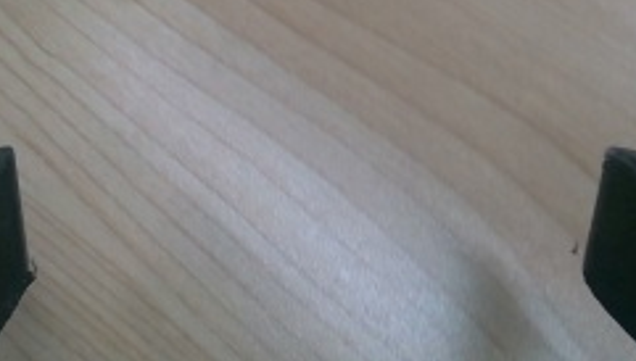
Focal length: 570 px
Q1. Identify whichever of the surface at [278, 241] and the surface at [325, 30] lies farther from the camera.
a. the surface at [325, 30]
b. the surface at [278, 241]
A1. a. the surface at [325, 30]

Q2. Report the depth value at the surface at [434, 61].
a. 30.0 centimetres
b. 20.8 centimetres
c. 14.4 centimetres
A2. c. 14.4 centimetres

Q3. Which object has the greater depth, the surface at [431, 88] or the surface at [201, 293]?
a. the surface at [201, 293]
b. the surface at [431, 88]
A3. b. the surface at [431, 88]

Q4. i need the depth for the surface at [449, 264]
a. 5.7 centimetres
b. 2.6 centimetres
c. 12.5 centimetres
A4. c. 12.5 centimetres

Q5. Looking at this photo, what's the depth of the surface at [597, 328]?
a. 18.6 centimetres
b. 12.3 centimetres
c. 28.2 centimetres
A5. b. 12.3 centimetres

